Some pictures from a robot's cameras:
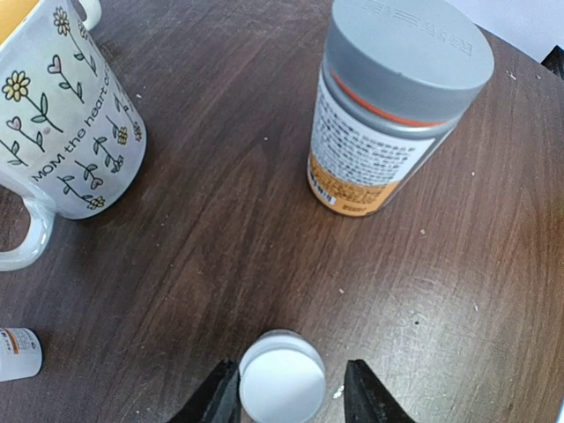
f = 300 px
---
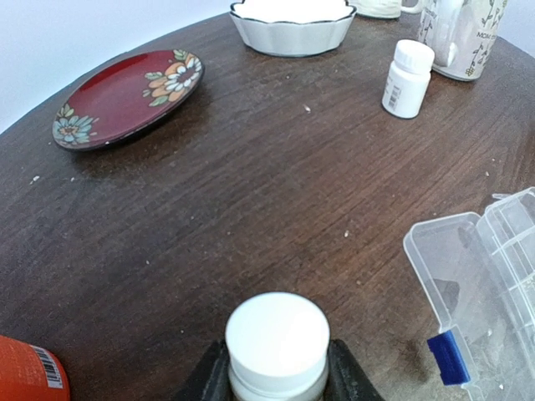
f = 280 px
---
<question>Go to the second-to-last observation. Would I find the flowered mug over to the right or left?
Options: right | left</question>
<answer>left</answer>
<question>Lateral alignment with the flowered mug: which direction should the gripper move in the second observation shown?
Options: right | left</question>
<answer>right</answer>
